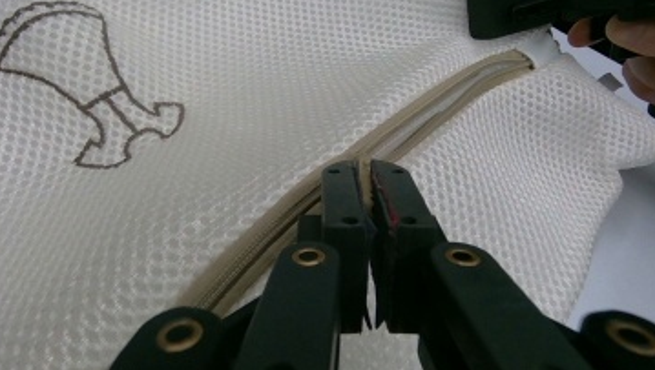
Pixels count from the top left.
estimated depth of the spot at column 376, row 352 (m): 0.108
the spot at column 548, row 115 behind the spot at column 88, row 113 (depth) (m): 0.025
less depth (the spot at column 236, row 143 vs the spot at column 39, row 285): spot at column 39, row 285
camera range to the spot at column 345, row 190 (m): 0.090
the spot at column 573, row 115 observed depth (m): 0.186
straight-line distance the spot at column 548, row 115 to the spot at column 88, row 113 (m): 0.202
